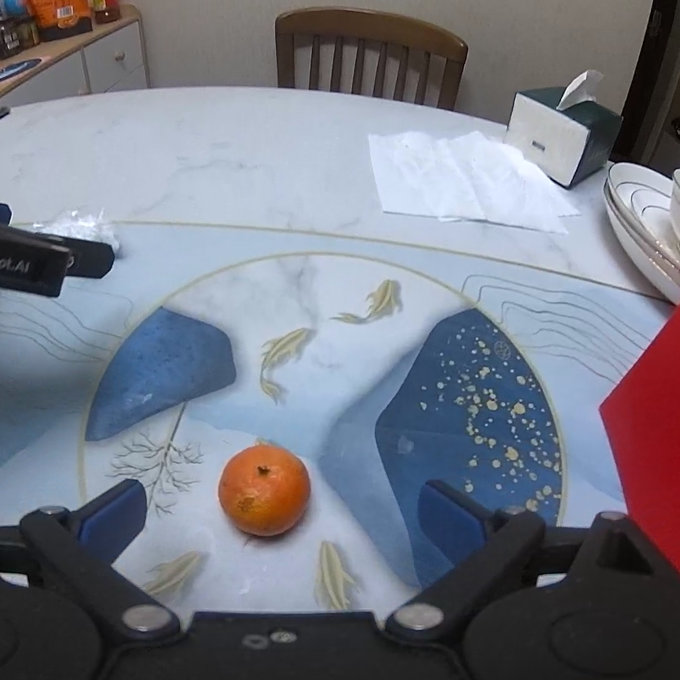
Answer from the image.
Operator: Looking at the picture, what's the actual width of the orange? Answer in a sentence.
Robot: The orange is roughly 3.6 centimetres across.
Operator: Which is the more distant of the tissue box located at (568, 145) and the red board? Answer in a sentence.
Robot: Of the pair the tissue box located at (568, 145) and the red board, the one farther out is the tissue box.
